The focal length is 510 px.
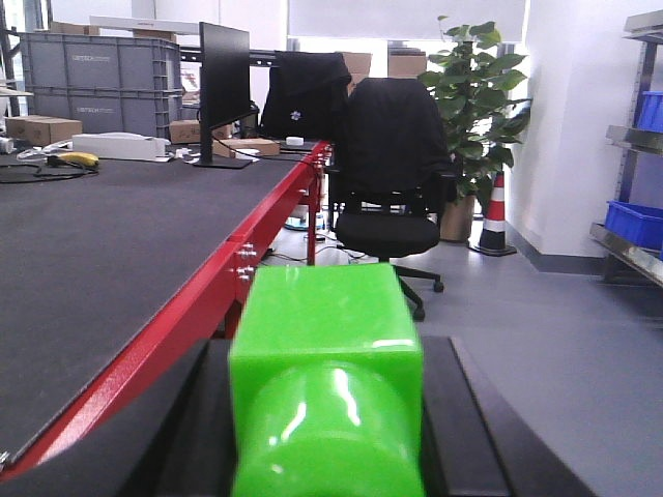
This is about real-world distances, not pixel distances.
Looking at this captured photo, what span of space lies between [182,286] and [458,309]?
201.9 cm

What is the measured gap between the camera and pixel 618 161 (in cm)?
285.0

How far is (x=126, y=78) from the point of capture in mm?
2283

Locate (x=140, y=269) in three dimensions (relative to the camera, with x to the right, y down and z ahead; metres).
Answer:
(-0.299, 0.074, 0.861)

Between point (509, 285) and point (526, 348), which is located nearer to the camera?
point (526, 348)

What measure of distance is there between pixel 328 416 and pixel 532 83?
11.919ft

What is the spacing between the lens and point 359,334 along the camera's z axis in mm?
88

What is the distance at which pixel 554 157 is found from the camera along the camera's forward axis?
9.591 ft

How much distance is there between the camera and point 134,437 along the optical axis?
0.08 m

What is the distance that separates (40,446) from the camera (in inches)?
17.98

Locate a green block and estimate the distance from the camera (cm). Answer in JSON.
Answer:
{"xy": [322, 311], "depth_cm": 9.5}

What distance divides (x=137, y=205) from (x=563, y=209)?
2510mm

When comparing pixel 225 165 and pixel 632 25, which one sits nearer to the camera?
pixel 225 165

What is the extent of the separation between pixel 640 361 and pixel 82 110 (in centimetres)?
263.6

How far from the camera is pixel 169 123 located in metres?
2.38

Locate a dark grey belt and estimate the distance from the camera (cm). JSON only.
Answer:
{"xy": [104, 238], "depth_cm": 101.9}

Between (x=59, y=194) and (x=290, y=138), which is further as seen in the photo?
(x=290, y=138)

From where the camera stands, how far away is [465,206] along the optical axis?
3431mm

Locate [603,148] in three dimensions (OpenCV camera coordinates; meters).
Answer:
(1.577, -0.427, 2.848)
